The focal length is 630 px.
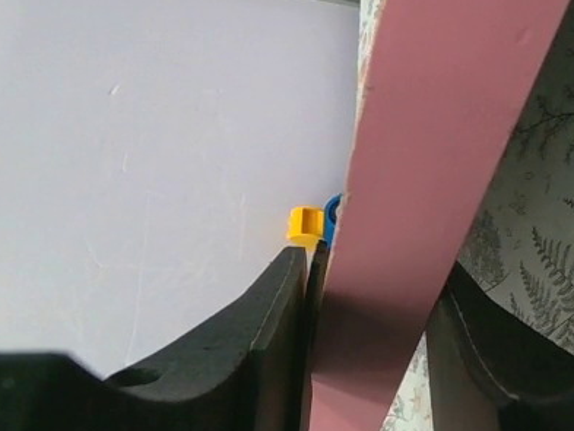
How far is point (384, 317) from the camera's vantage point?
115 millimetres

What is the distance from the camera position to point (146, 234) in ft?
2.315

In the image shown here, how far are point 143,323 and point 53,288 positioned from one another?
96mm

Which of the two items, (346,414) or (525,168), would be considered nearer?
(346,414)

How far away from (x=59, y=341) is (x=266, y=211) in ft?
0.806

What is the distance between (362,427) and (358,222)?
0.062m

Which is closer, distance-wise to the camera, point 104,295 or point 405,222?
point 405,222

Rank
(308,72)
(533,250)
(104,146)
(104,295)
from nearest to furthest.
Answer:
(533,250) < (104,295) < (104,146) < (308,72)

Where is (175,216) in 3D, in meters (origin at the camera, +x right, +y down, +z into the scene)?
(-0.118, 0.000, 0.715)

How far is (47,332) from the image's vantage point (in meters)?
0.663

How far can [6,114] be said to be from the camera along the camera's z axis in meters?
0.722

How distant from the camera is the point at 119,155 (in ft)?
2.384

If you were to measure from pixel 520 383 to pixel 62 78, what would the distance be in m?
0.751

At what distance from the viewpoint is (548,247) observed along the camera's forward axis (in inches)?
10.73

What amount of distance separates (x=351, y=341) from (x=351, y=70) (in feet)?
2.340

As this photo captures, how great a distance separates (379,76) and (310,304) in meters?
0.056

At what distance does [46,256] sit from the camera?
2.245 feet

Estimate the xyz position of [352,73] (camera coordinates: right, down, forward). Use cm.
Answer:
(8.6, -18.3, 80.0)

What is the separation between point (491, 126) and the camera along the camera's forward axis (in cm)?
8.1

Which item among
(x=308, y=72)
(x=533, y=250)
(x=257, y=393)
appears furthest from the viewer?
(x=308, y=72)

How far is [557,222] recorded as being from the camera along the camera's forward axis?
0.875 ft

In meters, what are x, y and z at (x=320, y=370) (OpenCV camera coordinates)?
(0.007, 0.031, 0.130)

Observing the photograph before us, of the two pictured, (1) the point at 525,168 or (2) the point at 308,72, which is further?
(2) the point at 308,72
